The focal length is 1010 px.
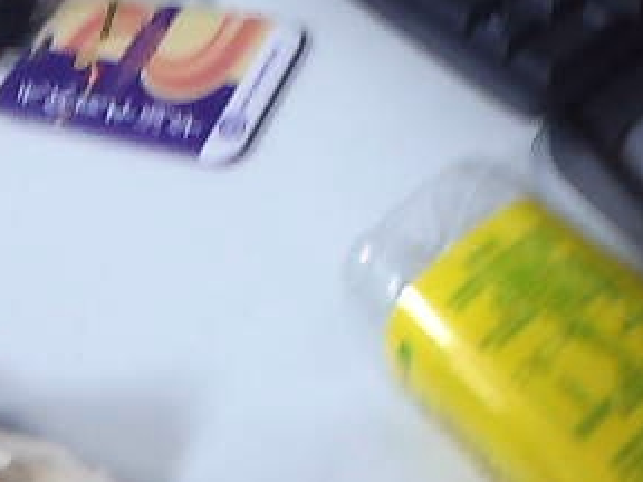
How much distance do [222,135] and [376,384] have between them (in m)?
0.114

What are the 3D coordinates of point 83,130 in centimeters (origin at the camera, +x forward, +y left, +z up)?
(37.9, 8.9, 4.1)

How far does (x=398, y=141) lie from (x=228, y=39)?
0.281ft

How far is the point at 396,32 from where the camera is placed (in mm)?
376

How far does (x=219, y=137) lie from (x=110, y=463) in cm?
11.9

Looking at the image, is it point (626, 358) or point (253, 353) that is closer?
point (626, 358)

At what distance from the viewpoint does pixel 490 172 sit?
264 mm

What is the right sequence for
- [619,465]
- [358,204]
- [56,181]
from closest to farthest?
[619,465] → [358,204] → [56,181]

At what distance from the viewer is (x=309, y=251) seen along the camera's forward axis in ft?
1.077

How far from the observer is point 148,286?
336mm

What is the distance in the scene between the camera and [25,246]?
0.358m

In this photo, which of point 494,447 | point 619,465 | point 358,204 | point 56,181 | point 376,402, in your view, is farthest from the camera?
point 56,181

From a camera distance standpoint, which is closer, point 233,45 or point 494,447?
point 494,447

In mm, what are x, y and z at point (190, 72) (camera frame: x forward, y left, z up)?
(381, 49, 64)

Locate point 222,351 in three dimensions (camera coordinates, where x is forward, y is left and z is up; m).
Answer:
(0.314, 0.030, -0.034)

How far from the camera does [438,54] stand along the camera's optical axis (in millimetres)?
344

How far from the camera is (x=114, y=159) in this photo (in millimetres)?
372

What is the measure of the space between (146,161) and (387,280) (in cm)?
14.7

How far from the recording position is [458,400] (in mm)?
235

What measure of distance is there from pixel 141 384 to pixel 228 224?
0.062 meters

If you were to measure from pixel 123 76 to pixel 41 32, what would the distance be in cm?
5.1

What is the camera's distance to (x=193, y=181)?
35.7cm

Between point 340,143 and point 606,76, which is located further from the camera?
point 340,143
